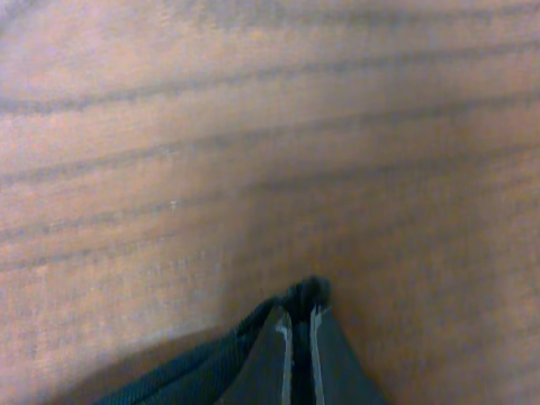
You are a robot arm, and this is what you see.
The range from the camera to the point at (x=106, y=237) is 11.4 cm.
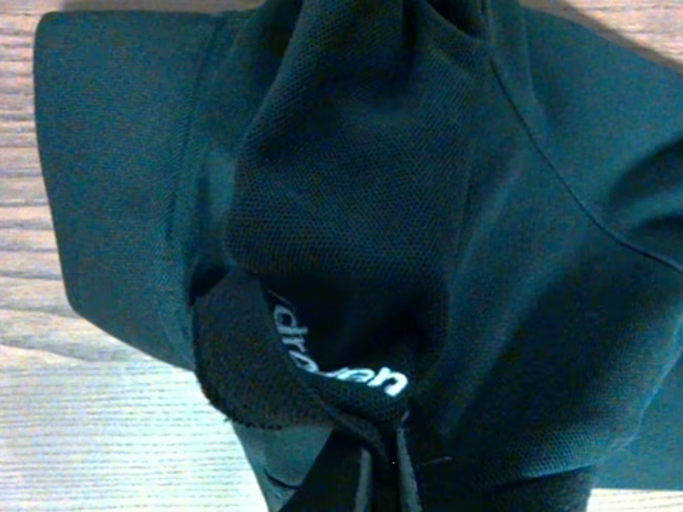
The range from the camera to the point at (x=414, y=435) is 7.6 cm.
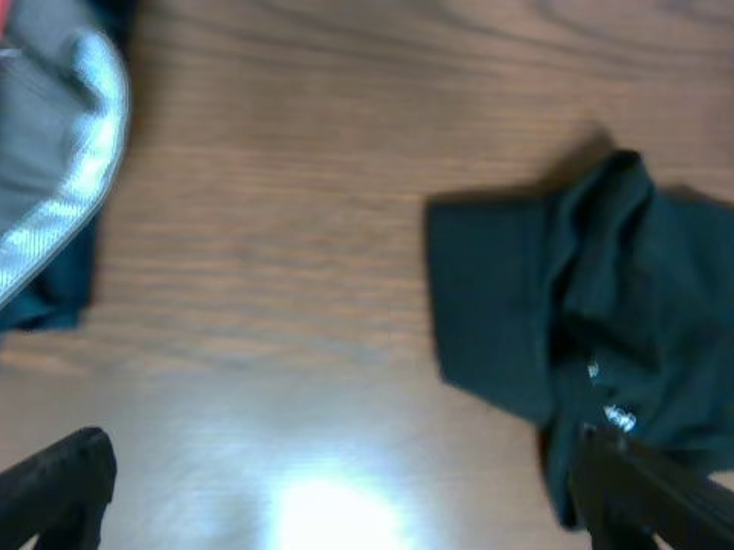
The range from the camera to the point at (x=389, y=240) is 33.0 cm.
